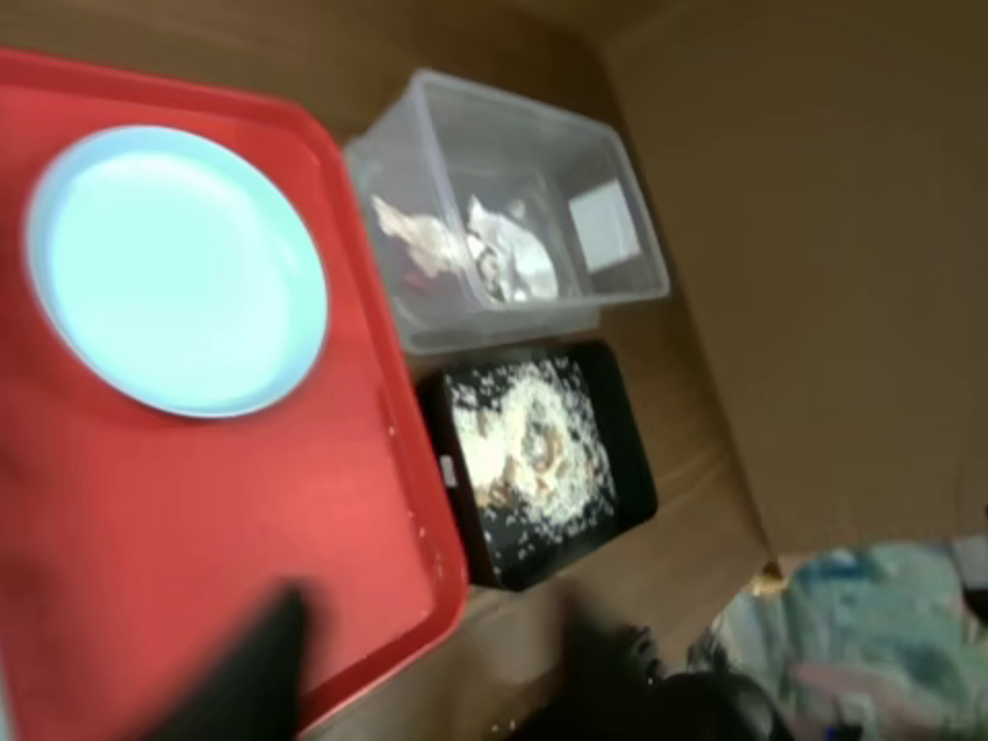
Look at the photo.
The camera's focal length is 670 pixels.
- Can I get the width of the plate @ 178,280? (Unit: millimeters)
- 183 millimeters
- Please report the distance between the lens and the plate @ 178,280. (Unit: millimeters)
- 399 millimeters
